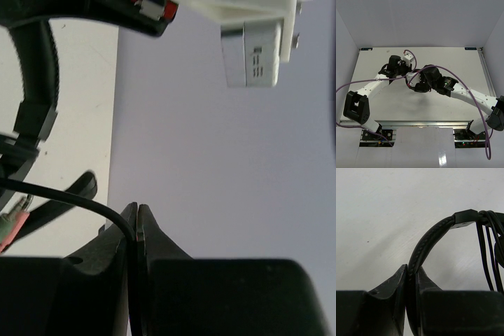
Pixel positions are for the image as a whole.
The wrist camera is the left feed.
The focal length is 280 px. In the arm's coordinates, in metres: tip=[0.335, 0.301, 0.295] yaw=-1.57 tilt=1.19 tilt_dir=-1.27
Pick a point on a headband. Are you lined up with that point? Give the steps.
Headband: at (39, 63)
Where the gripper would land, going straight down: (1, 163)
Offset right in the image ~ 0.049 m
Offset up in the image ~ 0.053 m
Image right, in the arm's axes = (cos(yaw), sin(yaw)) = (cos(-1.57), sin(-1.57)) = (0.001, -1.000)
Image up, in the arm's axes = (-sin(yaw), cos(yaw)) = (1.000, 0.001)
Move = offset right * image right + offset up * image up = 0.049 * (0.001, -1.000) + 0.053 * (1.000, 0.001) = (0.053, -0.049) m
Goal = tip + move = (0.335, 0.301) + (0.053, -0.049) = (0.388, 0.252) m
Distance to move = sqrt(0.053**2 + (-0.049)**2) = 0.072 m
Lined up (within 0.02 m)? 0.072 >= 0.02, so no
